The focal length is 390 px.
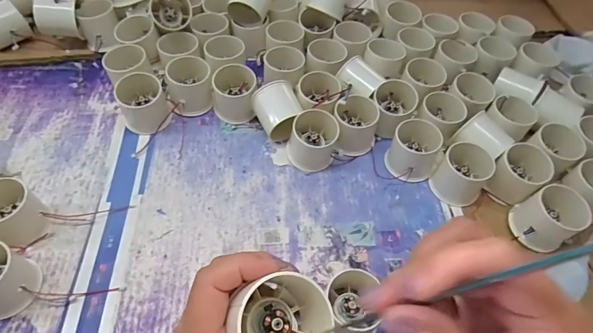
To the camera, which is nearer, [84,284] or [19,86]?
[84,284]

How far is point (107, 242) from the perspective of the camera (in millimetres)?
390

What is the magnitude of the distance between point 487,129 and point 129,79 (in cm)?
42.0

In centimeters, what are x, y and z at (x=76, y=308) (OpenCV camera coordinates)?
(-19.9, 12.9, 35.0)

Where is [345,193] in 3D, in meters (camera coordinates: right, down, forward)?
(0.055, 0.031, 0.435)

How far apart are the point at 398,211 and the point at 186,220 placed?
8.98 inches

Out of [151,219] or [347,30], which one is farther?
[347,30]

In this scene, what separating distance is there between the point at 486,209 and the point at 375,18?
30.2cm

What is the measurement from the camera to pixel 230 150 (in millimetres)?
462

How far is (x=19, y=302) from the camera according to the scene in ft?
1.135

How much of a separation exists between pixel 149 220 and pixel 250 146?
141mm

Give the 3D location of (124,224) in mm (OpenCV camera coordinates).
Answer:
(-180, 60, 404)

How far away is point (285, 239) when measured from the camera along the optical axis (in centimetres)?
40.0

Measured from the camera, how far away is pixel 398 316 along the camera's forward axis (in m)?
0.152

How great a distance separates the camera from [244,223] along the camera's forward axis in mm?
410

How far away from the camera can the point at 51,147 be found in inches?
17.77

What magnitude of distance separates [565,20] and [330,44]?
430 millimetres

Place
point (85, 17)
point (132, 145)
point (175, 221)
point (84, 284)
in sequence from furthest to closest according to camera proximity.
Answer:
point (85, 17), point (132, 145), point (175, 221), point (84, 284)

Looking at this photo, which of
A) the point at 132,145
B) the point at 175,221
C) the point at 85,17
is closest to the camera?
the point at 175,221

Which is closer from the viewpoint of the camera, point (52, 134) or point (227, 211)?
point (227, 211)

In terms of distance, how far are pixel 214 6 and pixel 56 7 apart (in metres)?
0.201

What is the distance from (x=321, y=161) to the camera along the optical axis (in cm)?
45.3

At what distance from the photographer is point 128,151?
0.452m
